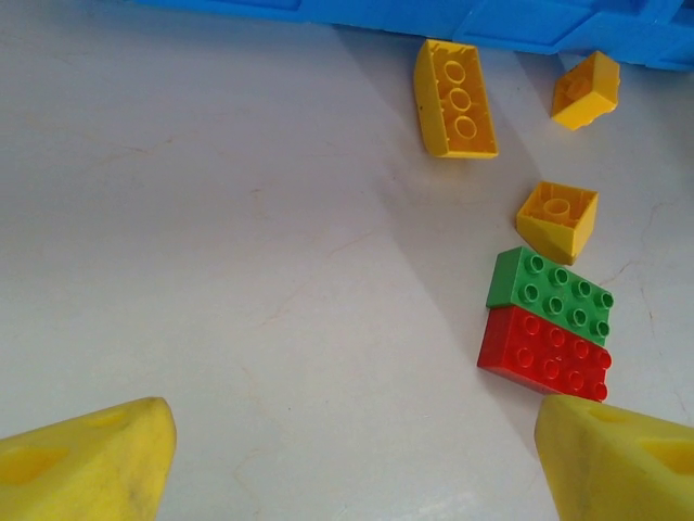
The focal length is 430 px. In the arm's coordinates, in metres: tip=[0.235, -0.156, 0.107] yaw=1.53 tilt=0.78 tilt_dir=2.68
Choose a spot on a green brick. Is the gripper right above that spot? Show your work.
Green brick: at (528, 281)
Where the gripper would land: (271, 397)
Offset right in the picture ≈ 0.123 m
Offset up in the picture ≈ 0.052 m
Picture right, in the arm's axes = (cos(yaw), sin(yaw)) = (cos(1.53), sin(1.53)) = (0.041, 0.999)
Picture up, in the arm's axes = (-sin(yaw), cos(yaw)) = (-0.999, 0.041)
Move = offset right × picture right + offset up × picture up = 0.123 × (0.041, 0.999) + 0.052 × (-0.999, 0.041) = (-0.047, 0.125) m
Goal = tip + move = (0.235, -0.156) + (-0.047, 0.125) = (0.188, -0.031) m
Distance to move = √((-0.047)² + 0.125²) = 0.134 m
Lined up (within 0.02 m)? 0.134 ≥ 0.02, so no
